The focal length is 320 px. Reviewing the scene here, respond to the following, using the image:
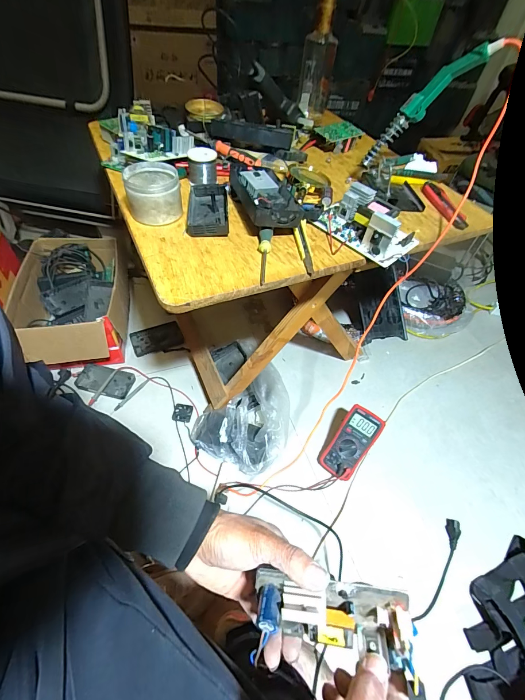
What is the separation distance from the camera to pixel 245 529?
0.980ft

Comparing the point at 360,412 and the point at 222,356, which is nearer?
the point at 360,412

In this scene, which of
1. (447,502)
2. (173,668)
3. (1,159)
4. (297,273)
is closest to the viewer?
(173,668)

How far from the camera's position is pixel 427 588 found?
0.696 m

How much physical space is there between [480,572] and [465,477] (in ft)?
0.692

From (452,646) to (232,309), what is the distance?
104.5 centimetres

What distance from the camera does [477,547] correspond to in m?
0.747

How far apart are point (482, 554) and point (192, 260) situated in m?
0.893

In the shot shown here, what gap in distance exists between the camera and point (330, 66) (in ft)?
2.398

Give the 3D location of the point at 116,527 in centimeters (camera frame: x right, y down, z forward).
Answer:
(-12.9, 15.7, 28.7)

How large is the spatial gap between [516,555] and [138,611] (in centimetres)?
83.2

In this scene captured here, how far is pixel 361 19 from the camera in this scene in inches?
47.91

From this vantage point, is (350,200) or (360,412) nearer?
(350,200)

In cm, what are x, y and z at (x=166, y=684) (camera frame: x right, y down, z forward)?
(-7.4, 25.9, 25.0)

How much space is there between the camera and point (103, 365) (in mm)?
959

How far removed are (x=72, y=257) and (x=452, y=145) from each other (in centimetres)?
161.3

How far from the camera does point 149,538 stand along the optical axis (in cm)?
29.4

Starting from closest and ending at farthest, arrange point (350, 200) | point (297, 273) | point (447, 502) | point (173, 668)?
point (173, 668) → point (297, 273) → point (350, 200) → point (447, 502)

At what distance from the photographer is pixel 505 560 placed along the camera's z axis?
0.726m

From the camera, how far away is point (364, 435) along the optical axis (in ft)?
2.636

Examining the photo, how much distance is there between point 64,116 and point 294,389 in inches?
39.03

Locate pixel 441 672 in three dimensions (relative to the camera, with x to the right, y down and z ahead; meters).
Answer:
(0.345, 0.619, 0.622)

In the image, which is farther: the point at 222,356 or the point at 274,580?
the point at 222,356
